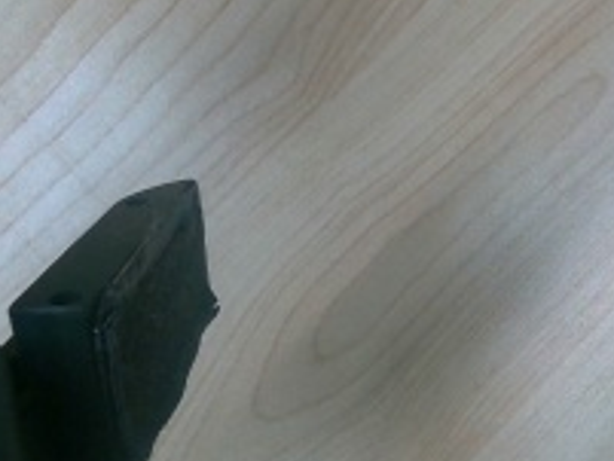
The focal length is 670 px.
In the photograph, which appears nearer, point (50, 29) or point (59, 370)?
point (59, 370)

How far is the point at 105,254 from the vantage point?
0.288 ft

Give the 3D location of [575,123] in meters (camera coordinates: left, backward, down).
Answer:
(-0.070, -0.166, -0.028)

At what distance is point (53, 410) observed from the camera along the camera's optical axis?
0.078 meters

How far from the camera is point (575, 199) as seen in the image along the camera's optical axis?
0.165m

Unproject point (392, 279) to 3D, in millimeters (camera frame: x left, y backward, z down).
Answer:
(-22, -169, 13)

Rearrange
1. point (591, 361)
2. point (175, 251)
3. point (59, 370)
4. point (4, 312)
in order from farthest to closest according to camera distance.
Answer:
1. point (4, 312)
2. point (591, 361)
3. point (175, 251)
4. point (59, 370)

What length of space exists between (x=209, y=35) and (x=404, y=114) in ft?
0.184

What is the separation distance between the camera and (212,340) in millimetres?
174

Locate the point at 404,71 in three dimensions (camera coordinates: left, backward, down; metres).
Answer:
(-0.026, -0.173, -0.042)

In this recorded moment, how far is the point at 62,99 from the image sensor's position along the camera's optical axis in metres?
0.184

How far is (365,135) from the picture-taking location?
0.173 meters

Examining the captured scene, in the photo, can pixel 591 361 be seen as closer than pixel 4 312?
Yes

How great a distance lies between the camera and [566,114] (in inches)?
6.57

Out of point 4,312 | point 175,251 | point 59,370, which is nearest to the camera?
point 59,370

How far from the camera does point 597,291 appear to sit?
162 mm

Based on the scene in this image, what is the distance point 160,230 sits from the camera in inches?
3.74

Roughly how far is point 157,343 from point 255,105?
0.099m

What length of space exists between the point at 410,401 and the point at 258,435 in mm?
40

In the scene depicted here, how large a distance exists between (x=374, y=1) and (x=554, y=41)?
49 millimetres

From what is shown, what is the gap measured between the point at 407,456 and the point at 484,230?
6.1 centimetres

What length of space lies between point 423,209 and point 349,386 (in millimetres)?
49

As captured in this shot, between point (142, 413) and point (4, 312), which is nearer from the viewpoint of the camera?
point (142, 413)
